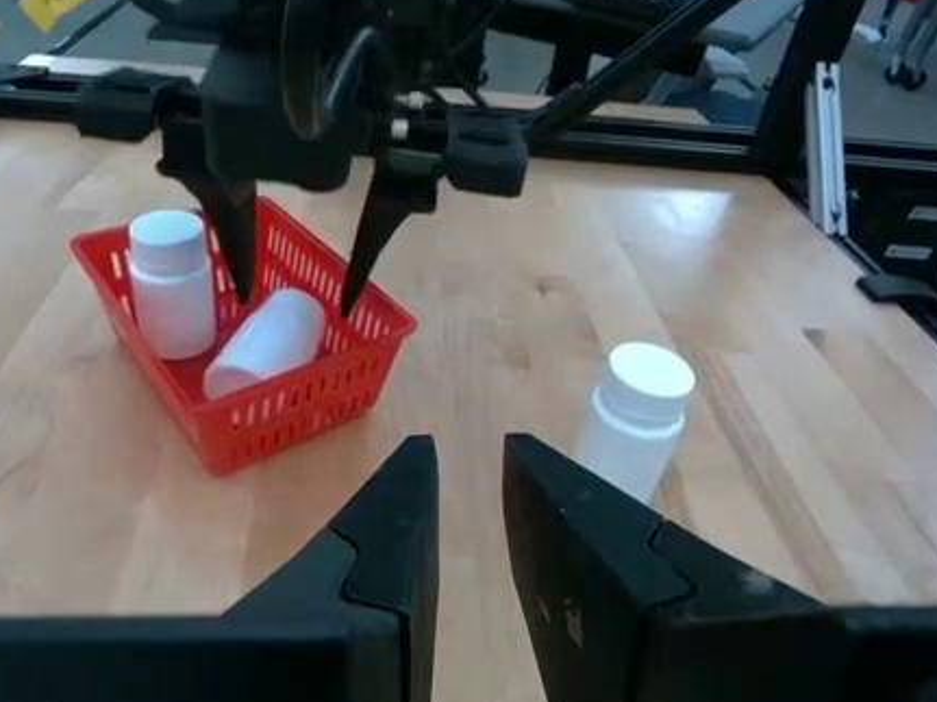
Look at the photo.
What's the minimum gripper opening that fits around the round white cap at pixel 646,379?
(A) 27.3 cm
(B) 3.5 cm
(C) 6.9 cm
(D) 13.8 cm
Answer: B
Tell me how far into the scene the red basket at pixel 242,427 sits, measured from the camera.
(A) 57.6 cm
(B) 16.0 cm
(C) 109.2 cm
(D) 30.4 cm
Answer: D
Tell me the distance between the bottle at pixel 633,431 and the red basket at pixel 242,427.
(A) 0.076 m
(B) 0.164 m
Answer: B
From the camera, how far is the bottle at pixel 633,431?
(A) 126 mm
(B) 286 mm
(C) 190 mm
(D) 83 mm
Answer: B
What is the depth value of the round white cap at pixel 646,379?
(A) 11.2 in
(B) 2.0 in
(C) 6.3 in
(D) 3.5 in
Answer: A
